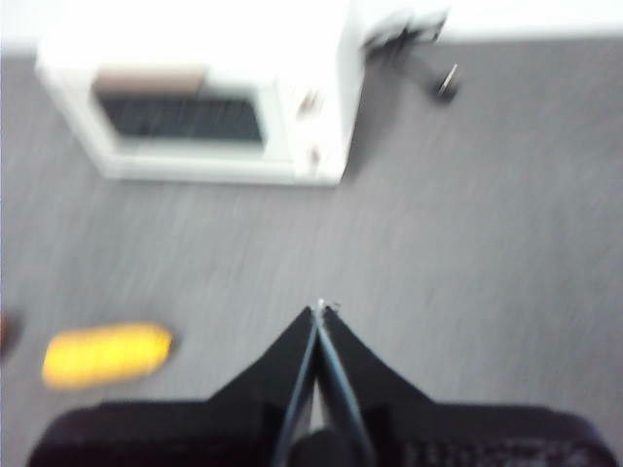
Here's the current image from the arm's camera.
<question>distance camera the surface at [368, 223]
[cm]</question>
<answer>58.0 cm</answer>
<question>Assess if the oven @ [204, 106] is at a larger distance from the camera than the cob @ [105, 352].</question>
<answer>Yep</answer>
<question>I'd like the distance from the camera to the surface at [474, 348]. [cm]</question>
<answer>46.3 cm</answer>
